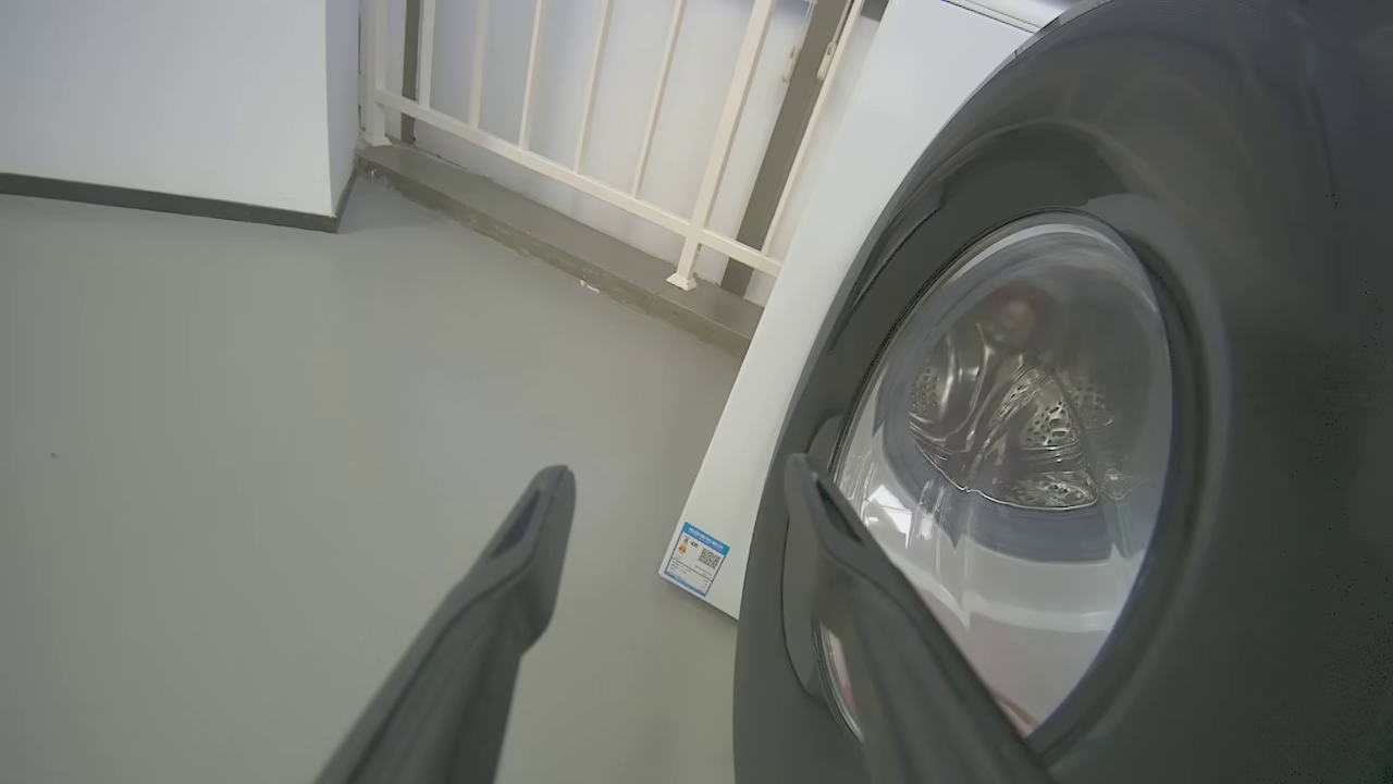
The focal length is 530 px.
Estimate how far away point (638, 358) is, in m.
1.126
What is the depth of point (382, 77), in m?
1.297
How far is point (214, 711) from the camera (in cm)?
42.3
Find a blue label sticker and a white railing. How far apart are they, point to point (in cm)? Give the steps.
Blue label sticker: at (703, 559), depth ≈ 63.4 cm
White railing: at (701, 235), depth ≈ 123.3 cm
Offset across the image ≈ 54.6 cm
Depth offset = 123.3 - 63.4 = 59.9 cm
Straight-line distance = sqrt(offset across the image^2 + depth offset^2) = sqrt(54.6^2 + 59.9^2) = 81.1 cm
